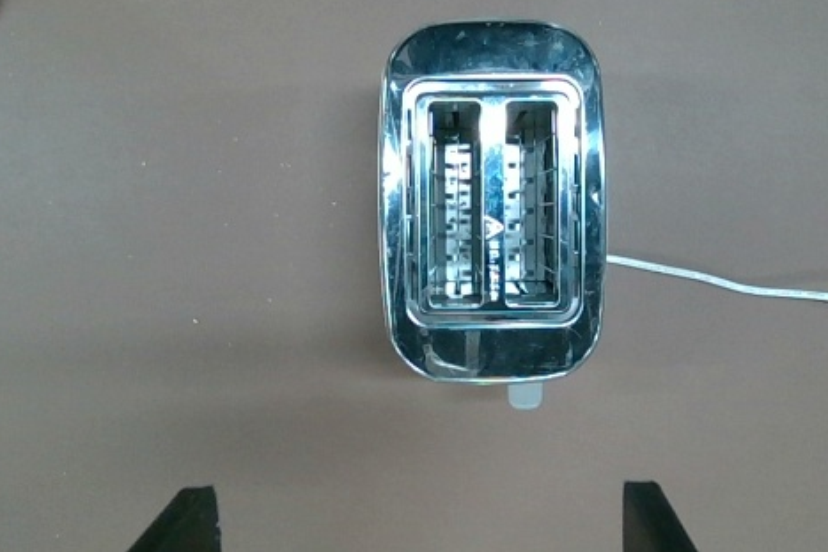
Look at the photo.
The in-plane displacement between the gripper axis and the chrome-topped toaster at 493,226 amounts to 1.3 inches to the right and 1.5 inches up.
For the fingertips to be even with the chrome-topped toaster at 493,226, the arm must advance 12.2 inches.
